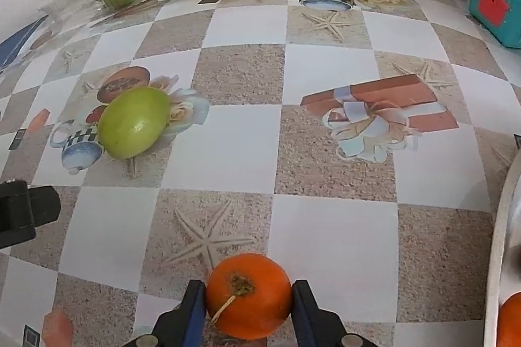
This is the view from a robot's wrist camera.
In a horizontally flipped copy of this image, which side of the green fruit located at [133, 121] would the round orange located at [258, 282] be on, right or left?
Left

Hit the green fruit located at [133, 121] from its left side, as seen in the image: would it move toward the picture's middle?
Yes

